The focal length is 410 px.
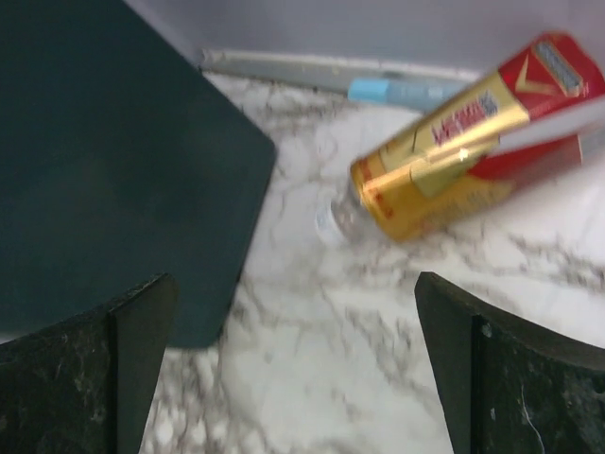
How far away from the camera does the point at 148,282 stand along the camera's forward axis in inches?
5.20

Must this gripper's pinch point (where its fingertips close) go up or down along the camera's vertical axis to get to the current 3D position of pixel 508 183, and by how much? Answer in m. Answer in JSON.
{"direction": "up", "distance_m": 0.044}

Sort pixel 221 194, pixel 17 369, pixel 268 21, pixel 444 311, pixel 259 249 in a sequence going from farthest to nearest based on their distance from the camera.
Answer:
pixel 268 21
pixel 259 249
pixel 221 194
pixel 444 311
pixel 17 369

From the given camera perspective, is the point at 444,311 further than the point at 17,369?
Yes

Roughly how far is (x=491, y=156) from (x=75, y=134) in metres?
0.236

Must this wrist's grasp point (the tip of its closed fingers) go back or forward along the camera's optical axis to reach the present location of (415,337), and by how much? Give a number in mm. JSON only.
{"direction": "forward", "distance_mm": 116}

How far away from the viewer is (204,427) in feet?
1.121

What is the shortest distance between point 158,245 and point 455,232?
210mm

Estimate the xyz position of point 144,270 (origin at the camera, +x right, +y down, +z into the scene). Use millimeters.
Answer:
(-113, 31, 293)

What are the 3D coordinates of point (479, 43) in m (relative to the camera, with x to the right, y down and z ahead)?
(0.121, -0.125, 0.275)

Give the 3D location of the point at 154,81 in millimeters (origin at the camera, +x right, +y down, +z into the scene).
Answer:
(-99, -97, 275)

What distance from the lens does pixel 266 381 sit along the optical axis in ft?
1.054

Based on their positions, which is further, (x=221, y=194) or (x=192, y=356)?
(x=192, y=356)

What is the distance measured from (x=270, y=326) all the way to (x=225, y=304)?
51 mm

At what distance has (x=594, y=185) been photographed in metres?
0.234

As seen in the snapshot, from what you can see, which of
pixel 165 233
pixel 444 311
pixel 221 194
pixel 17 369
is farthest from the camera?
pixel 221 194

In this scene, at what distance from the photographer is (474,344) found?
9.6cm

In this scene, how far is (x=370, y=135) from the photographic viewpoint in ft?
1.141

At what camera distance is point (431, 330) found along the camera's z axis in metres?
0.130

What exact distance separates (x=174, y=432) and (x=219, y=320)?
108 mm

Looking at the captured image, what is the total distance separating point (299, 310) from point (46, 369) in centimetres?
25.6

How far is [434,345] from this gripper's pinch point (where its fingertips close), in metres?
0.053

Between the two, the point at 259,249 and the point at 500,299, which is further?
the point at 259,249

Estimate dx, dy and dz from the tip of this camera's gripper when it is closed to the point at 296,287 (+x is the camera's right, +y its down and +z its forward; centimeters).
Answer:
(-0.2, 3.0, 18.7)

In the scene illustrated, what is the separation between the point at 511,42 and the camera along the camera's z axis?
0.259 metres

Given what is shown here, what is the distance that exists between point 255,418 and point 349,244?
0.501ft

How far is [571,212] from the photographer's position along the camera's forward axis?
236 millimetres
